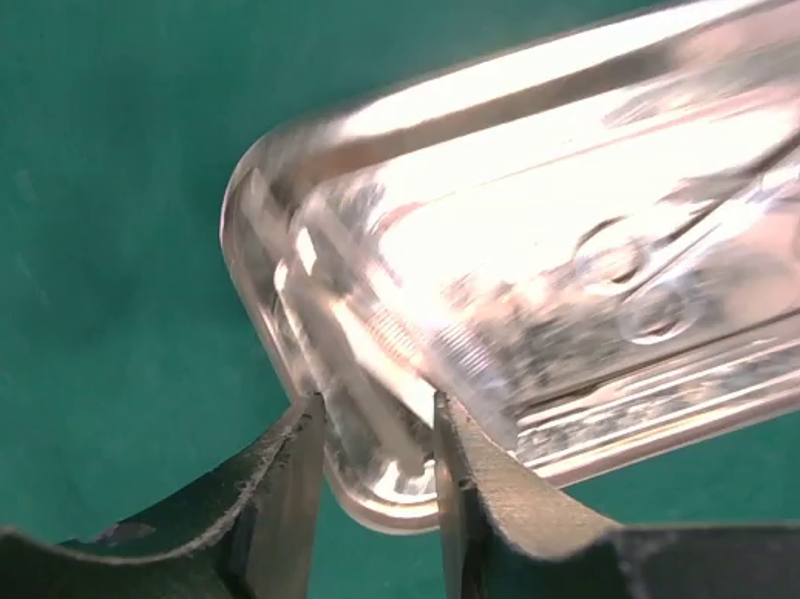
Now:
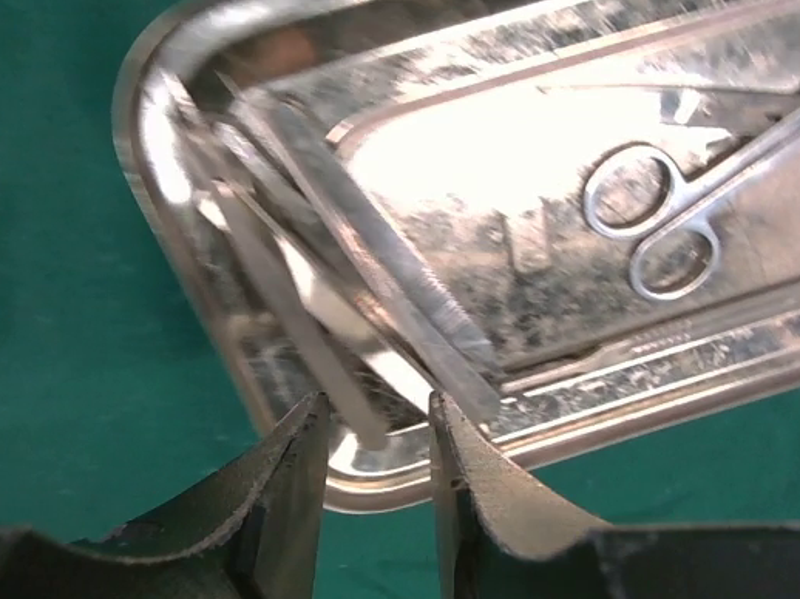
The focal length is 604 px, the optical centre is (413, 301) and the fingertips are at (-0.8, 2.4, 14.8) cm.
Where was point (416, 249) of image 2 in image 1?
[443, 309]
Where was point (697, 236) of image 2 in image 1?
[673, 292]
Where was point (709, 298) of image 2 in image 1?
[688, 342]
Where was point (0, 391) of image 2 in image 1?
[112, 428]
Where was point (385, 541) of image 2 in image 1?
[423, 559]
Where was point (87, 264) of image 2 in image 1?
[191, 330]
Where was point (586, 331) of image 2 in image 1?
[586, 372]
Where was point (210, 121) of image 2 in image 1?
[286, 216]
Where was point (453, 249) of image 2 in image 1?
[473, 308]
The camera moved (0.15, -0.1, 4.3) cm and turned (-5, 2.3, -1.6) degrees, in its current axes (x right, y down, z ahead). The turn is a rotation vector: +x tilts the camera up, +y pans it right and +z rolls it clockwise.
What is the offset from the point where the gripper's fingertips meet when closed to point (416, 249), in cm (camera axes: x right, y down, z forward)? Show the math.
Match in image 1: (443, 309)
Lens distortion: small
Corrected for the turn = (443, 309) rotated by (5, -2.3, 1.6) degrees = (419, 257)
Shift in y = 257 - 249 = 8 px, too small to triangulate
Depth ≈ 17.3 cm
Right of the camera = (x - centre x) × depth / focal length = (416 - 413) × 17.3 / 604 = 0.1 cm
Down from the camera = (y - centre y) × depth / focal length = (249 - 301) × 17.3 / 604 = -1.5 cm
Offset = (right, down, depth) - fingertips = (0.1, -1.5, 17.3) - (-0.8, 2.4, 14.8) = (0.9, -3.9, 2.5) cm
Between the fingers? no
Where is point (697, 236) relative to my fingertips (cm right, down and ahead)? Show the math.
Match in image 1: (673, 292)
Lens distortion: small
Corrected for the turn = (673, 292) rotated by (5, -2.3, 1.6) degrees = (647, 247)
Shift in x = 647 - 697 = -50 px
Pixels from centre = 647 - 413 = 234 px
Depth = (focal length × move right - pixels from centre × move ahead) / shift = (604 × 0.15 - 234 × 4.3) / (-50) = (90.6 - 1006.2) / (-50) = -915.6 / (-50) = 18.3 cm
Right of the camera = (x - centre x) × depth / focal length = (697 - 413) × 18.3 / 604 = 8.6 cm
Down from the camera = (y - centre y) × depth / focal length = (236 - 301) × 18.3 / 604 = -2.0 cm
Offset = (right, down, depth) - fingertips = (8.6, -2.0, 18.3) - (-0.8, 2.4, 14.8) = (9.4, -4.4, 3.5) cm
Between the fingers? no
